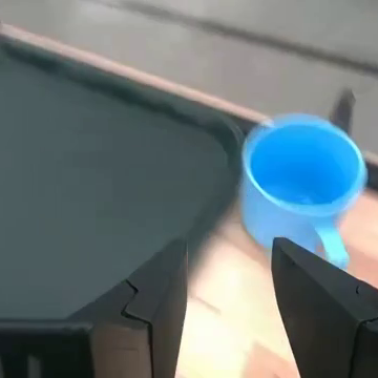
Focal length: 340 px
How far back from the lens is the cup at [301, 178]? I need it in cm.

31.4 cm.

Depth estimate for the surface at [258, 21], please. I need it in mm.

1904 mm.

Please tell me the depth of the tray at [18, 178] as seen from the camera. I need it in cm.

36.5 cm.

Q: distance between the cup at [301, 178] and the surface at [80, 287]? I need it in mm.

220 mm.

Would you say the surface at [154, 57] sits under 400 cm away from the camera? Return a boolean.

True

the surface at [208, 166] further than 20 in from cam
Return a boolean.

False

